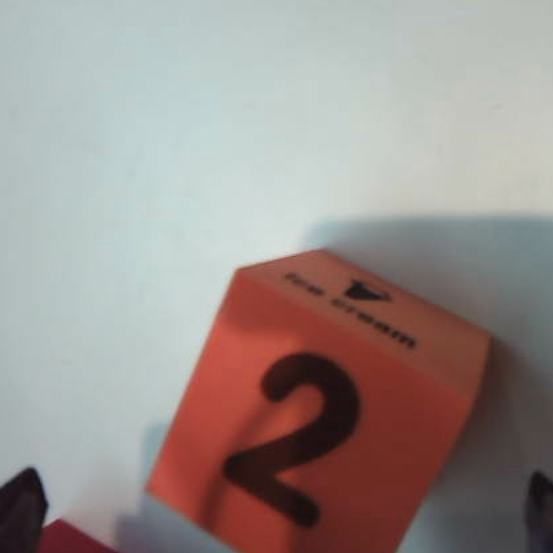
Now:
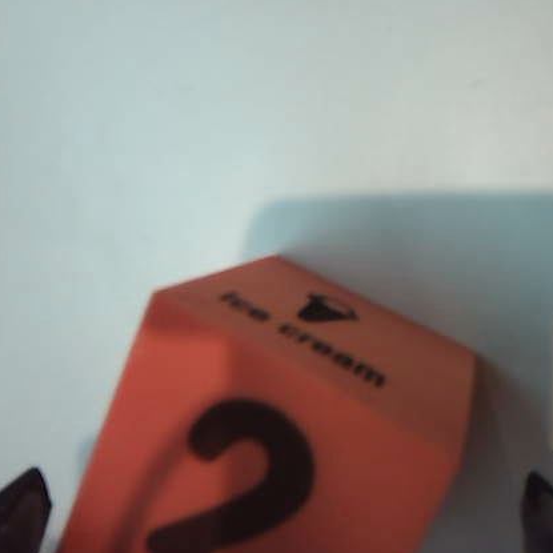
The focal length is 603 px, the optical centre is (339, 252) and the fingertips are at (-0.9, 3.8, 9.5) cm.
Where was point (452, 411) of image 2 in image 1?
[470, 371]
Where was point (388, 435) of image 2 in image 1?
[419, 381]
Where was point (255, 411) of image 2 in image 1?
[314, 361]
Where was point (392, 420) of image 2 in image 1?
[422, 370]
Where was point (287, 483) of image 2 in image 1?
[337, 417]
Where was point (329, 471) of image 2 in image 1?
[371, 408]
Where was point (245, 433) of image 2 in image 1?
[306, 379]
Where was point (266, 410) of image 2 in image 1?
[322, 360]
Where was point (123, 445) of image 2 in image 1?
[213, 387]
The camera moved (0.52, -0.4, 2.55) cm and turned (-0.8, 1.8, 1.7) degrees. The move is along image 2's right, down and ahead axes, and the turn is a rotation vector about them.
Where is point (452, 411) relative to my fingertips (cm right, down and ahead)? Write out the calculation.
In image 1: (470, 371)
Lens distortion: small
Without the rotation = (470, 371) rotated by (0.8, -1.8, -1.7) degrees = (453, 358)
Parallax in y = 358 − 411 = -53 px
Pixels from centre = 358 − 252 = 106 px
Depth = (focal length × move down − pixels from centre × move ahead) ÷ parallax = (603 × (-0.4) − 106 × 2.55) ÷ (-53) = (-241.2 − 270.3) ÷ (-53) = -511.5 ÷ (-53) = 9.7 cm
Right of the camera = (x − centre x) × depth ÷ focal length = (452 − 339) × 9.7 ÷ 603 = 1.8 cm
Down from the camera = (y − centre y) × depth ÷ focal length = (411 − 252) × 9.7 ÷ 603 = 2.6 cm
From the fingertips = (right, down, depth) − fingertips = (1.8, 2.6, 9.7) − (-0.9, 3.8, 9.5) = (2.7, -1.2, 0.2) cm
Between the fingers? maybe
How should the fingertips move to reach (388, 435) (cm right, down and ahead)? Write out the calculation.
In image 1: (419, 381)
Lens distortion: small
Without the rotation = (419, 381) rotated by (0.8, -1.8, -1.7) degrees = (403, 370)
Parallax in y = 370 − 435 = -65 px
Pixels from centre = 370 − 252 = 118 px
Depth = (focal length × move down − pixels from centre × move ahead) ÷ parallax = (603 × (-0.4) − 118 × 2.55) ÷ (-65) = (-241.2 − 300.9) ÷ (-65) = -542.1 ÷ (-65) = 8.3 cm
Right of the camera = (x − centre x) × depth ÷ focal length = (388 − 339) × 8.3 ÷ 603 = 0.7 cm
Down from the camera = (y − centre y) × depth ÷ focal length = (435 − 252) × 8.3 ÷ 603 = 2.5 cm
From the fingertips = (right, down, depth) − fingertips = (0.7, 2.5, 8.3) − (-0.9, 3.8, 9.5) = (1.6, -1.3, -1.2) cm
Between the fingers? maybe
